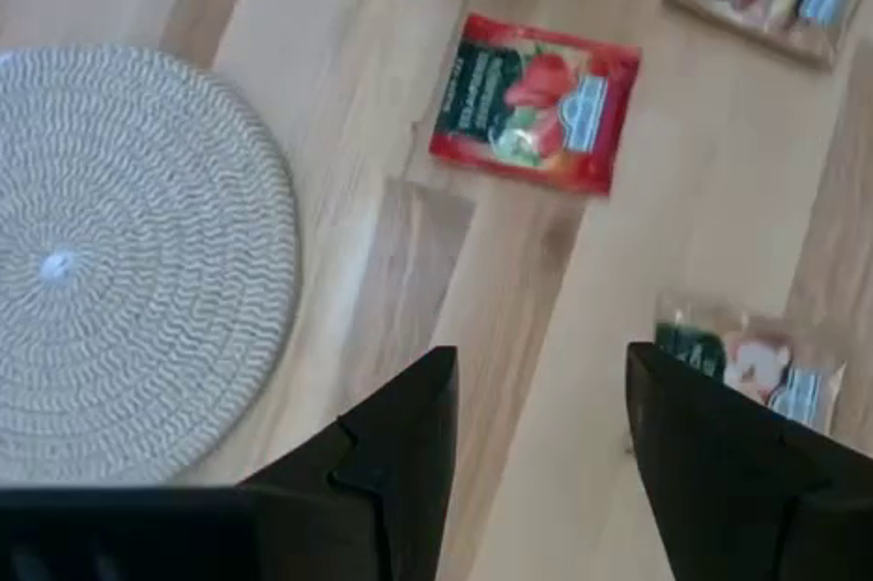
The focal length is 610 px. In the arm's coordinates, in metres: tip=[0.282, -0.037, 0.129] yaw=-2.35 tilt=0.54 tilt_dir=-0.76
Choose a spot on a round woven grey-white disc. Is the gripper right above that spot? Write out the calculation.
Round woven grey-white disc: pixel (77, 264)
Spot straight below the gripper: (523, 383)
Gap right in the picture ≈ -0.184 m
Gap up in the picture ≈ 0.049 m
Picture right, in the arm's axes = (cos(yaw), sin(yaw)) = (cos(-2.35), sin(-2.35)) = (-0.703, -0.711)
Picture up, in the arm's axes = (-sin(yaw), cos(yaw)) = (0.711, -0.703)
Move = gap right * picture right + gap up * picture up = -0.184 * (-0.703, -0.711) + 0.049 * (0.711, -0.703) = (0.164, 0.096) m
Goal = tip + move = (0.282, -0.037) + (0.164, 0.096) = (0.446, 0.059) m
Length of the move = sqrt(0.164^2 + 0.096^2) = 0.190 m
Lined up (within 0.02 m)? 0.190 >= 0.02, so no
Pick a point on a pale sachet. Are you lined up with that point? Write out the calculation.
Pale sachet: pixel (750, 365)
Spot straight below the gripper: (523, 383)
Gap right in the picture ≈ 0.089 m
Gap up in the picture ≈ 0.007 m
Picture right, in the arm's axes = (cos(yaw), sin(yaw)) = (cos(-2.35), sin(-2.35)) = (-0.703, -0.711)
Picture up, in the arm's axes = (-sin(yaw), cos(yaw)) = (0.711, -0.703)
Move = gap right * picture right + gap up * picture up = 0.089 * (-0.703, -0.711) + 0.007 * (0.711, -0.703) = (-0.058, -0.068) m
Goal = tip + move = (0.282, -0.037) + (-0.058, -0.068) = (0.224, -0.105) m
Length of the move = sqrt((-0.058)^2 + (-0.068)^2) = 0.089 m
Lined up (within 0.02 m)? 0.089 >= 0.02, so no
